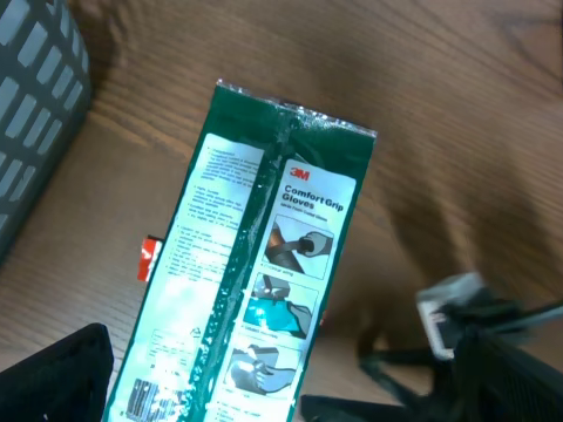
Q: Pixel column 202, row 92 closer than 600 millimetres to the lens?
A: yep
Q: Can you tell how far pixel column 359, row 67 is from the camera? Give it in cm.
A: approx. 35.8 centimetres
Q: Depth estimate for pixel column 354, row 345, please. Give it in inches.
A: approx. 12.7 inches
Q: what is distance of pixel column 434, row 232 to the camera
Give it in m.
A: approx. 0.344 metres
